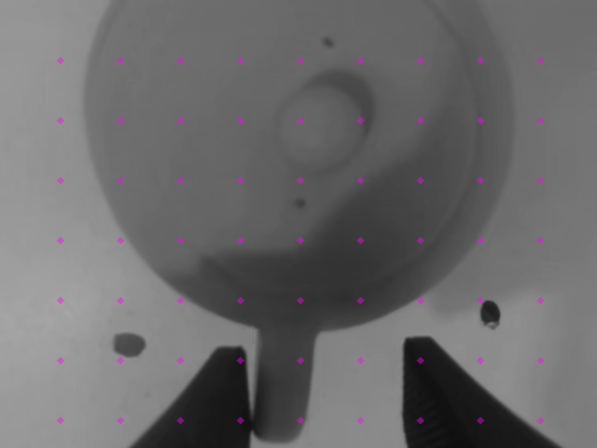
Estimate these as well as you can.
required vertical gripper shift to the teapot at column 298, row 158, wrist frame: up 30 mm
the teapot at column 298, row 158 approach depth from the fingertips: 54 mm
